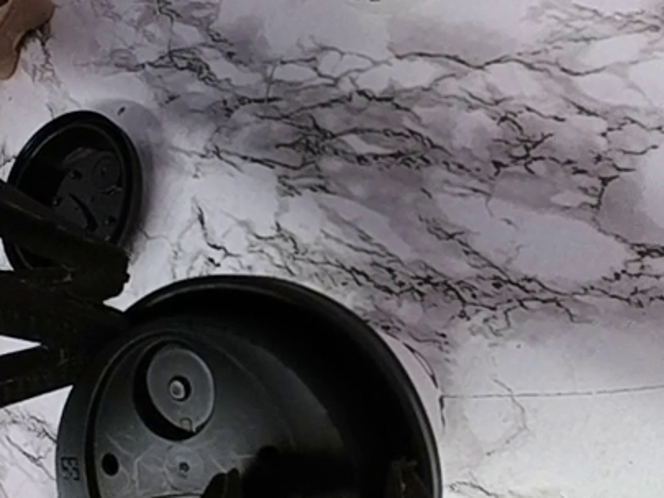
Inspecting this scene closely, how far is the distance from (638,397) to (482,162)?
0.10 m

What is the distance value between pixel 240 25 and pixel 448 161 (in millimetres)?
121

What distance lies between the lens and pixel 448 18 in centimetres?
21.9

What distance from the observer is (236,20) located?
253 millimetres

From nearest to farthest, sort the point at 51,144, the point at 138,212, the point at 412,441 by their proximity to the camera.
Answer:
the point at 412,441 → the point at 138,212 → the point at 51,144

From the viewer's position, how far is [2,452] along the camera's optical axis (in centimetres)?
27.6

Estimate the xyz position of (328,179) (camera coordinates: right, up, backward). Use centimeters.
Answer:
(-0.1, 2.8, -22.8)

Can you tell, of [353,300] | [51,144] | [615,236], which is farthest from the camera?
[51,144]

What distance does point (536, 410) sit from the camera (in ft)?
0.63

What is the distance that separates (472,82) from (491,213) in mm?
53

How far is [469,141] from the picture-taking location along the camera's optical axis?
0.21 metres

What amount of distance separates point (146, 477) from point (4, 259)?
246 mm

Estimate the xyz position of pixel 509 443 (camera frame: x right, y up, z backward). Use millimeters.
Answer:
(65, -71, -193)

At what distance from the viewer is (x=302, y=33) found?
241 millimetres

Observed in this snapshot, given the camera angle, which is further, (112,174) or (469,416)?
(112,174)

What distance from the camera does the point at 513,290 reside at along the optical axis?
19.9 centimetres

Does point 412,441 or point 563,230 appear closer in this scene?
point 412,441

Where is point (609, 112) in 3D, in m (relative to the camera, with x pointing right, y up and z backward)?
(0.106, 0.050, -0.194)

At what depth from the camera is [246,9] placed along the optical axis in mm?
252

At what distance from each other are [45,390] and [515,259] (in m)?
0.16

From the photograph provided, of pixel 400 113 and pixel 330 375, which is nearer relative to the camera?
pixel 330 375

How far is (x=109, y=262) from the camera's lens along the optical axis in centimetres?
13.5

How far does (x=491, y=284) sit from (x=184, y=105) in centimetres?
16.1
